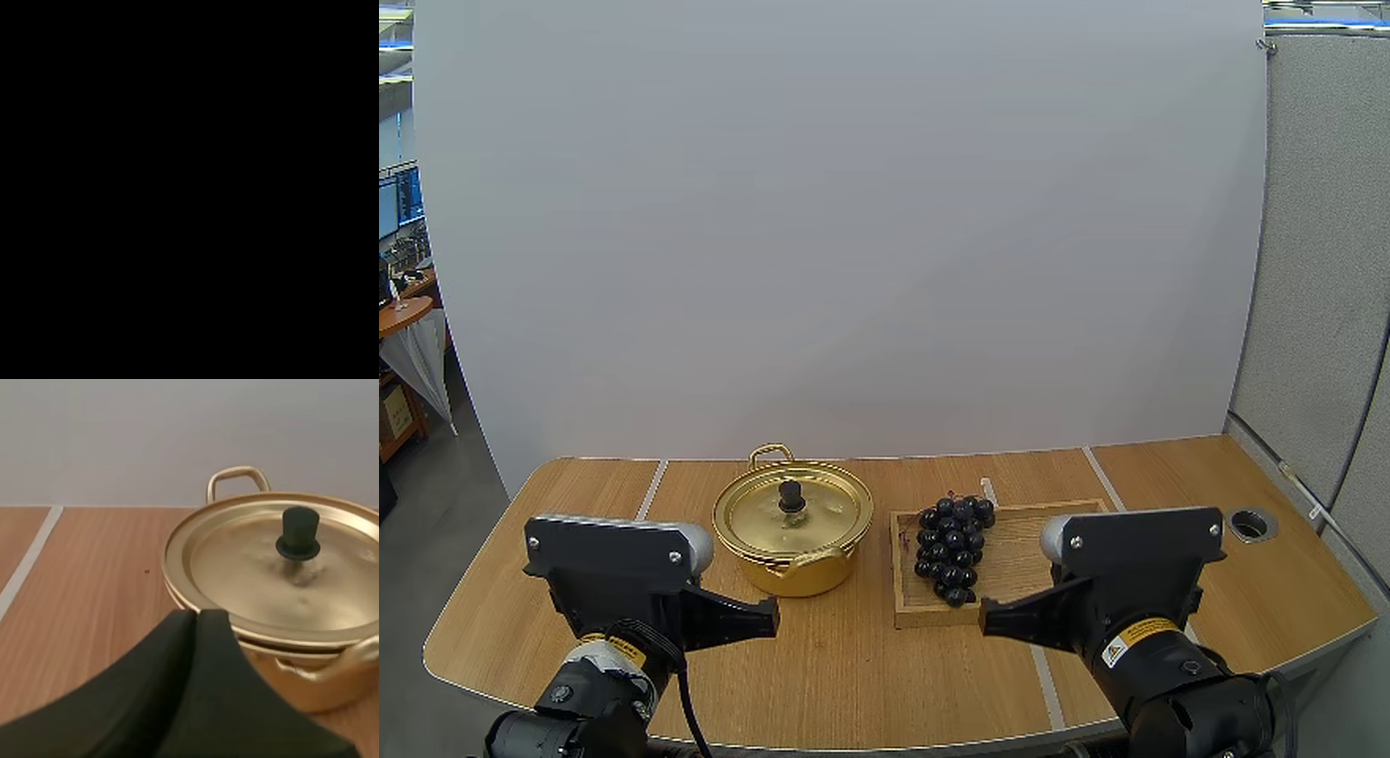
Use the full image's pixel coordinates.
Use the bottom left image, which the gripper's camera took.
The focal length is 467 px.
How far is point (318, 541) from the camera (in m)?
0.310
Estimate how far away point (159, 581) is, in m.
0.386
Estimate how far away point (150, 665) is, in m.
0.087
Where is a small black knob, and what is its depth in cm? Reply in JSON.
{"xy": [299, 535], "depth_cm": 28.0}
